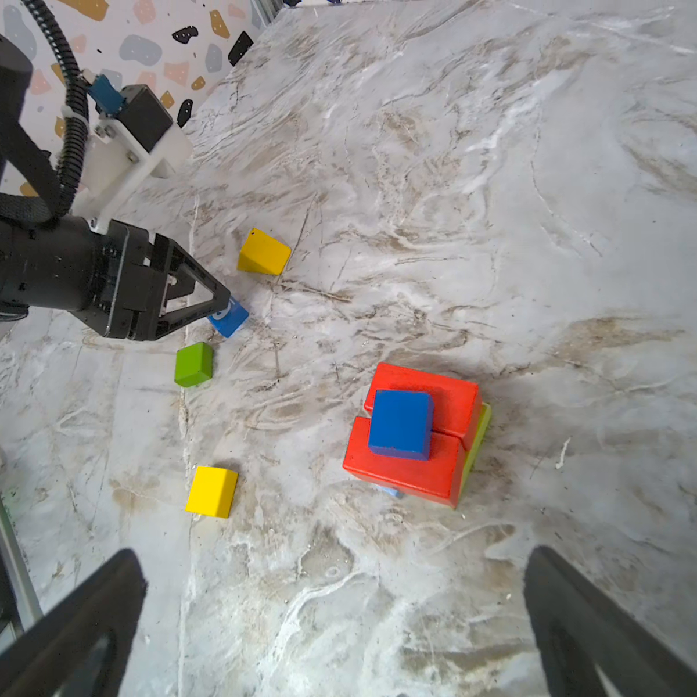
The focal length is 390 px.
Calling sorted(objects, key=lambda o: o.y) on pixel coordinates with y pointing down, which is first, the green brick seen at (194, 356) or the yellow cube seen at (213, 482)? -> The green brick.
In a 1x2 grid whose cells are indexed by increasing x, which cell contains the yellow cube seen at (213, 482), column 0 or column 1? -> Column 0.
